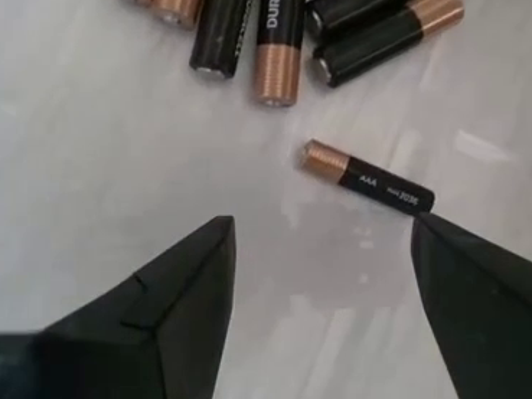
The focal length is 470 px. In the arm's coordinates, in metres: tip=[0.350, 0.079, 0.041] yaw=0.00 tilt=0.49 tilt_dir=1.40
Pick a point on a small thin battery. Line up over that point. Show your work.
Small thin battery: at (336, 167)
Where the gripper would land: (301, 233)
Offset right in the image ≈ 0.010 m
Offset up in the image ≈ 0.020 m
Image right, in the arm's axes = (cos(yaw), sin(yaw)) = (cos(0.00), sin(0.00)) = (1.000, 0.000)
Image up, in the arm's axes = (-sin(yaw), cos(yaw)) = (0.000, 1.000)
Move = offset right × image right + offset up × image up = 0.010 × (1.000, 0.000) + 0.020 × (0.000, 1.000) = (0.010, 0.020) m
New position = tip + move = (0.350, 0.079) + (0.010, 0.020) = (0.360, 0.099) m
Distance to move = √(0.010² + 0.020²) = 0.022 m
Lined up before the move (within 0.02 m)? 0.022 ≥ 0.02, so no
